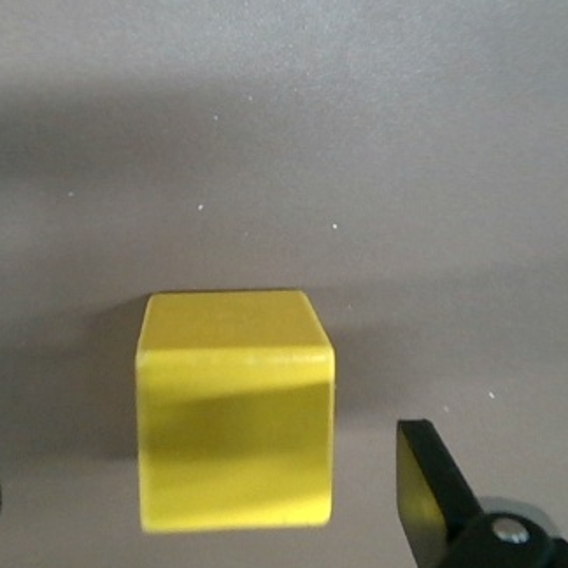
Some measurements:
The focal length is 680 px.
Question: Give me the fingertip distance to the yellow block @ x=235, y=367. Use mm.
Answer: It's 20 mm.

